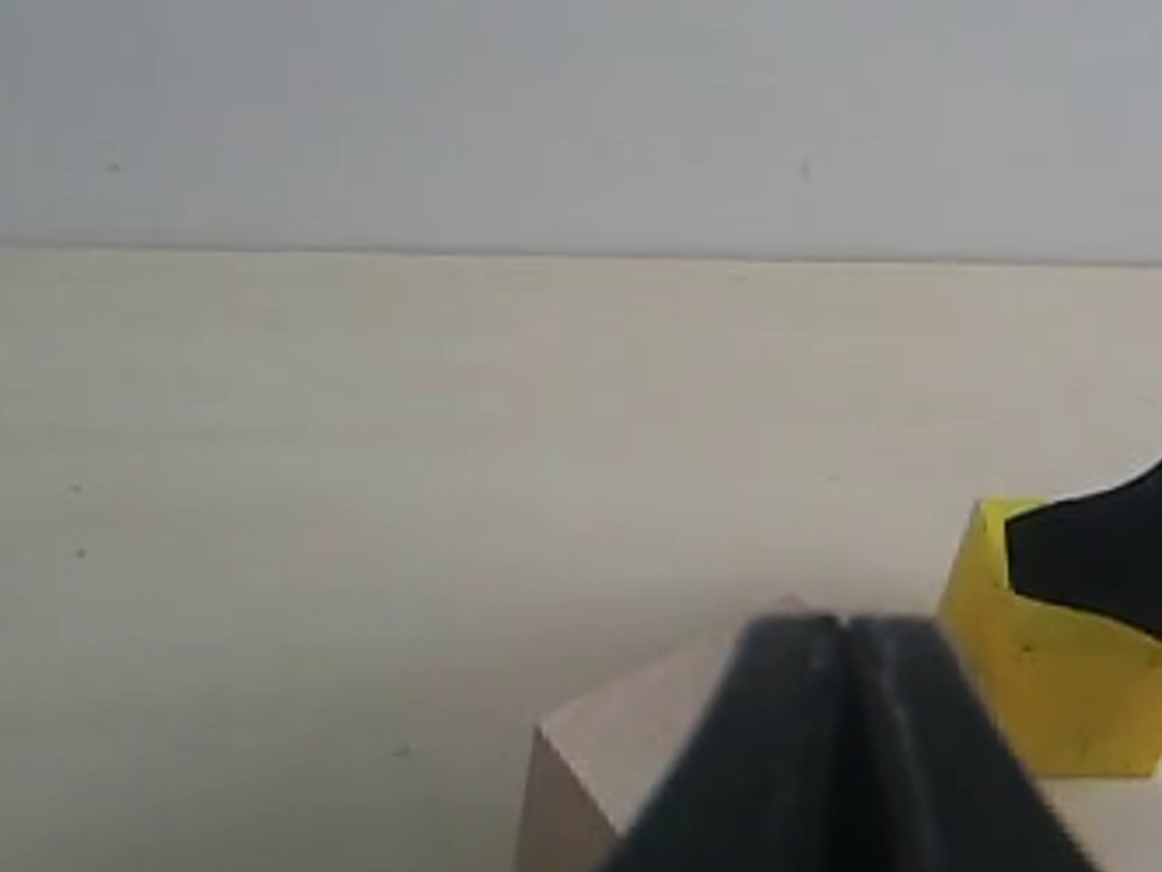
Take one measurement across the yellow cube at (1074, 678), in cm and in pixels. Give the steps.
Actual span ≈ 9.1 cm
Endpoints: (956, 556), (1157, 765)
Apparent span = √((1157 − 956)² + (765 − 556)²) = 290 px
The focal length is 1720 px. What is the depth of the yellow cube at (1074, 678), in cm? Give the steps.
Depth = focal length × actual span ÷ apparent span = 1720 × 9.1 ÷ 290 = 54.0 cm
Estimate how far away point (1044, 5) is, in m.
0.660
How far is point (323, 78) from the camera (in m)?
0.610
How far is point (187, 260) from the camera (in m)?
0.633
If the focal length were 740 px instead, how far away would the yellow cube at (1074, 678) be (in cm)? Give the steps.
Depth = focal length × actual span ÷ apparent span = 740 × 9.1 ÷ 290 = 23.2 cm
